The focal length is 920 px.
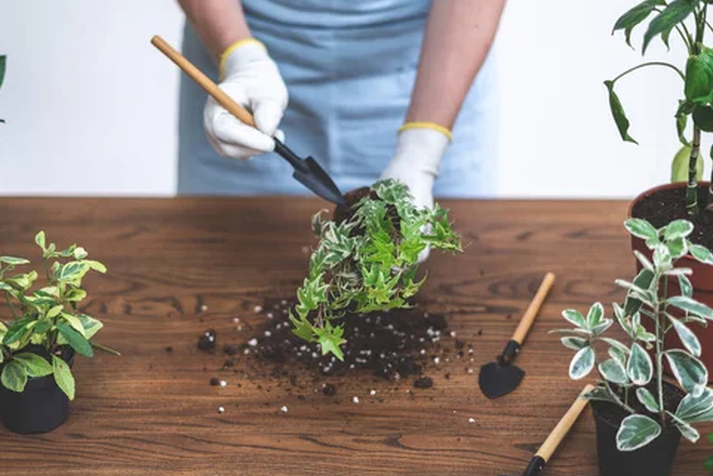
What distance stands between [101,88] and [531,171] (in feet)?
5.59

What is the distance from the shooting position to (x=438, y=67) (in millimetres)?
1649

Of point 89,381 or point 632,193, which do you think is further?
point 632,193

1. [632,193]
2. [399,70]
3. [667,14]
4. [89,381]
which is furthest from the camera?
[632,193]

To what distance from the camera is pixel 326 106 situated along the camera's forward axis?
1.89 metres

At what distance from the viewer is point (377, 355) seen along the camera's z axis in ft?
4.14

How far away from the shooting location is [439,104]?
5.36 feet

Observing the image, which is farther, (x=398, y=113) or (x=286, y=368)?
(x=398, y=113)

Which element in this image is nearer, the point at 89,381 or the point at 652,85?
the point at 89,381

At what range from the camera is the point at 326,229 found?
123 cm

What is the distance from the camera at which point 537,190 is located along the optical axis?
359cm

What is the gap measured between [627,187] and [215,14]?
2260mm

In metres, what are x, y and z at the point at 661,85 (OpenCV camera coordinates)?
(1.17, -0.59, 3.60)

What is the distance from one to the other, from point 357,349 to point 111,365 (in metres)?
0.34

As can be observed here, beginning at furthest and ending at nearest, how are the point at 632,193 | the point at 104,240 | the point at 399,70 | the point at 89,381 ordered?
the point at 632,193
the point at 399,70
the point at 104,240
the point at 89,381

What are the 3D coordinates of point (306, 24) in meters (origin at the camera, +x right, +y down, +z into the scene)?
(-0.10, -0.42, 1.84)

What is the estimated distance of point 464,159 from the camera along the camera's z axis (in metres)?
1.95

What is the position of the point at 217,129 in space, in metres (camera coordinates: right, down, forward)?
(-0.23, -0.18, 1.52)

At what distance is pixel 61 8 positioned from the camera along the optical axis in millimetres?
3588

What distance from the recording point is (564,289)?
1.42 metres

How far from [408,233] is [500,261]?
39 cm

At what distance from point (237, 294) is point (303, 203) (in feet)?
1.02

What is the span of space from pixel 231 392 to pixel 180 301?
25 cm
